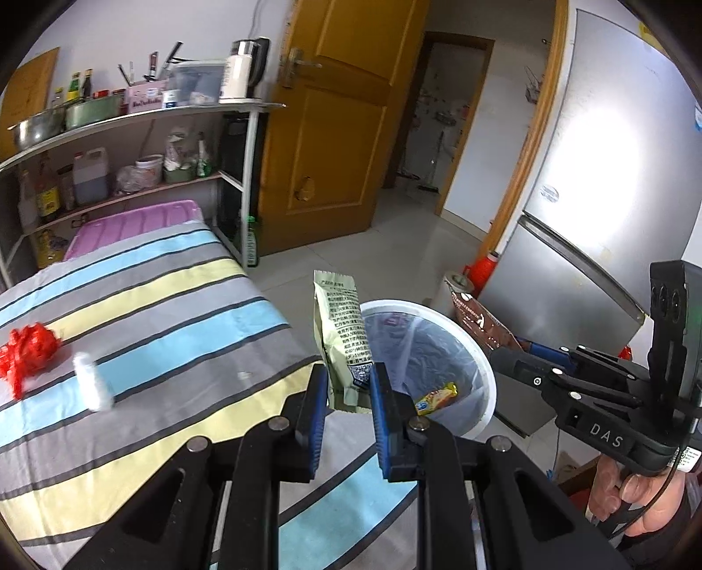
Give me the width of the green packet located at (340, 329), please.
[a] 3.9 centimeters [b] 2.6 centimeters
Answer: [b]
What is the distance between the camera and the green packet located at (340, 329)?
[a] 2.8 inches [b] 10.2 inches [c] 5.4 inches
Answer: [c]
